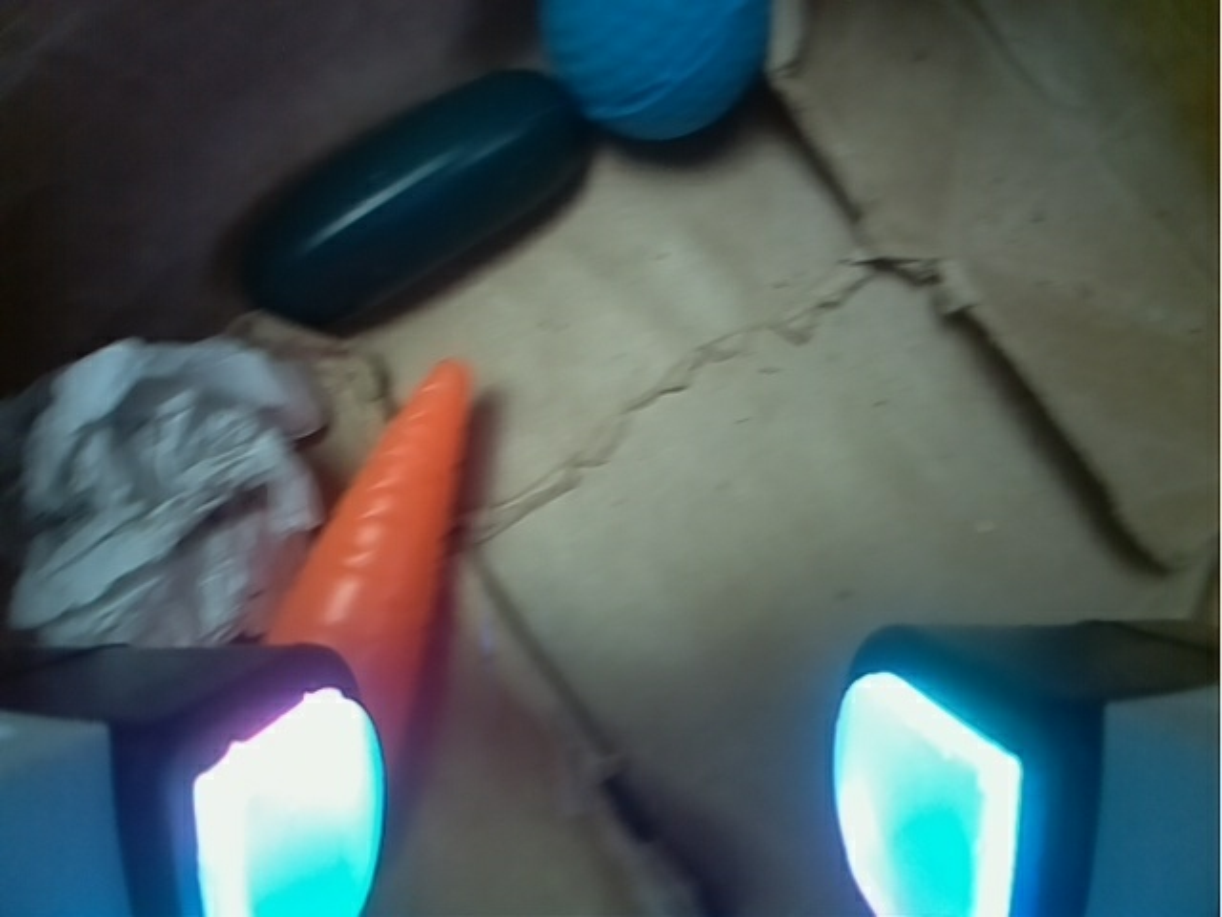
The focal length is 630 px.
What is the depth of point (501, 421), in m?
0.121
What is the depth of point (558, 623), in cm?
11.7
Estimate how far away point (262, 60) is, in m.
0.102
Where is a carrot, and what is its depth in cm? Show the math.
Pixel: (363, 597)
Edge pixels: (317, 541), (439, 567)
Span in the image = √((439 - 317)² + (567 - 541)²) = 125 px
True span ≈ 2.0 cm
Distance from the camera = focal length × true span / span in the image = 630 × 2.0 / 125 = 10.1 cm
